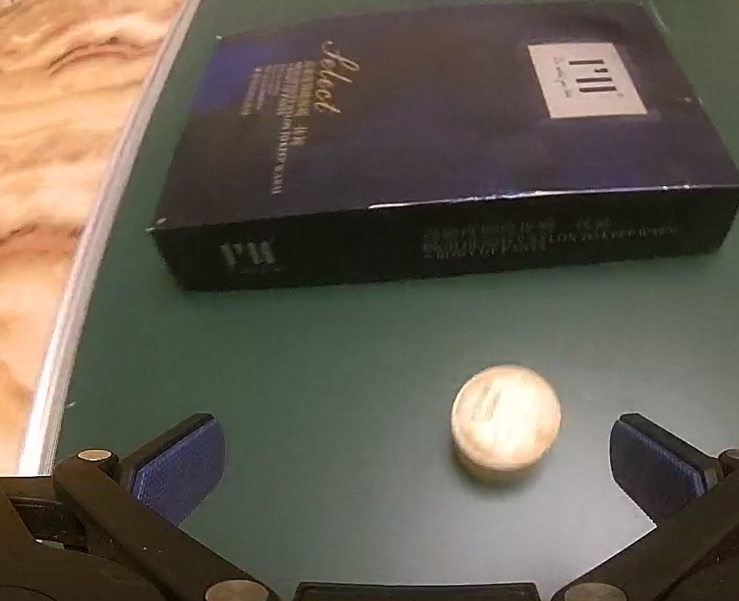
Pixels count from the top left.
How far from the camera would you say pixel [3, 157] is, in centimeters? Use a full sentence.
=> The z-distance from the camera to pixel [3, 157] is 43.2 centimeters.
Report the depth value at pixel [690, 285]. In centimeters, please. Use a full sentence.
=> The estimated depth of pixel [690, 285] from the camera is 26.5 centimeters.
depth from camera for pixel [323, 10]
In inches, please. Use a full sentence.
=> Pixel [323, 10] lies at roughly 17.8 inches from the camera.
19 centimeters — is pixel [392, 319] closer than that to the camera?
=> no
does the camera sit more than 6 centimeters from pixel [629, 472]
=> yes
